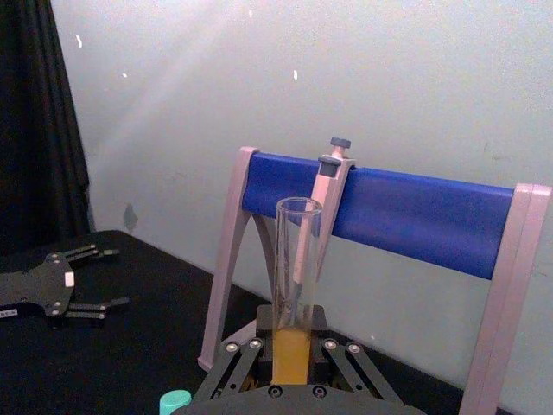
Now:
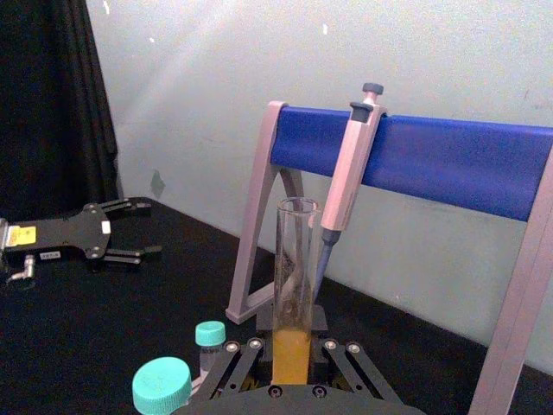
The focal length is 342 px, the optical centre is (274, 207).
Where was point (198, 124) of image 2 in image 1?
[171, 160]
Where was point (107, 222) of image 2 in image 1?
[71, 273]
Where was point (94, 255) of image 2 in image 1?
[55, 312]
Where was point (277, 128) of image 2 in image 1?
[249, 173]
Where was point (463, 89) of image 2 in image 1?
[427, 138]
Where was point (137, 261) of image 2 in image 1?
[102, 316]
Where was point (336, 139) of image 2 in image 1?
[306, 188]
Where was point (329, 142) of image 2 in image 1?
[300, 190]
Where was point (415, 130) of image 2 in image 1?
[382, 184]
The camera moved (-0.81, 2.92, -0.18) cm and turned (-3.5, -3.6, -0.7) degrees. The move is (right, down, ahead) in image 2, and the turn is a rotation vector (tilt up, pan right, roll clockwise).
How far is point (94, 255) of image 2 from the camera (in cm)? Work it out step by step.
Match in image 1: (55, 312)
Lens distortion: small
Without the rotation = (55, 312) rotated by (3.5, 3.6, 0.7) degrees = (86, 284)
Shift in y = 284 - 255 = 29 px
Pixels from centre = 284 - 207 = 77 px
Depth = (focal length * move down - pixels from centre * move ahead) / shift = (342 * 2.92 - 77 * (-0.18)) / 29 = (998.64 - (-13.86)) / 29 = 1012.5 / 29 = 34.9 cm
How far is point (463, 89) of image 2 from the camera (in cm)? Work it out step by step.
Match in image 1: (427, 138)
Lens distortion: small
Without the rotation = (427, 138) rotated by (3.5, 3.6, 0.7) degrees = (457, 116)
Shift in y = 116 - 89 = 27 px
Pixels from centre = 116 - 207 = -91 px
Depth = (focal length * move down - pixels from centre * move ahead) / shift = (342 * 2.92 - (-91) * (-0.18)) / 27 = (998.64 - 16.38) / 27 = 982.26 / 27 = 36.4 cm
